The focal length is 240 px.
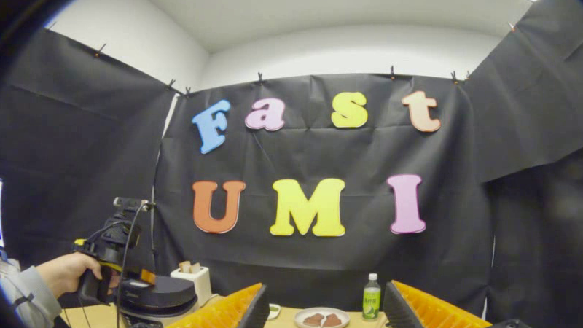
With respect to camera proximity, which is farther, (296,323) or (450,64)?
(450,64)

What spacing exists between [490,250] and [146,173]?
1.90 meters

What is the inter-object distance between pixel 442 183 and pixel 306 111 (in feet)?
2.72

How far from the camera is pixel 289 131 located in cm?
125.4

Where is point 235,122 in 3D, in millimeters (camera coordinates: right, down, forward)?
(-334, -280, 1344)

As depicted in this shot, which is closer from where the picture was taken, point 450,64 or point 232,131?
point 232,131

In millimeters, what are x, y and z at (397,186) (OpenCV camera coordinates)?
(483, 107, 994)

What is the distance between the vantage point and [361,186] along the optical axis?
1.07 metres

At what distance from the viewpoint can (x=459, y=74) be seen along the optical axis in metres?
1.17

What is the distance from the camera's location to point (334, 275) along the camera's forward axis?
93.6cm

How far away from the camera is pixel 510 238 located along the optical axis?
61.5 centimetres

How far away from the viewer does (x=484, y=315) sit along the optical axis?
1.993 feet

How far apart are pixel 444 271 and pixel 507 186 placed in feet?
1.78

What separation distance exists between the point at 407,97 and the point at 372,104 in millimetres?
217

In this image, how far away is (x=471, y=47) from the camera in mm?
1563

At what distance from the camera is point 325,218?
1058mm

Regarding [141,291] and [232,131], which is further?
[232,131]

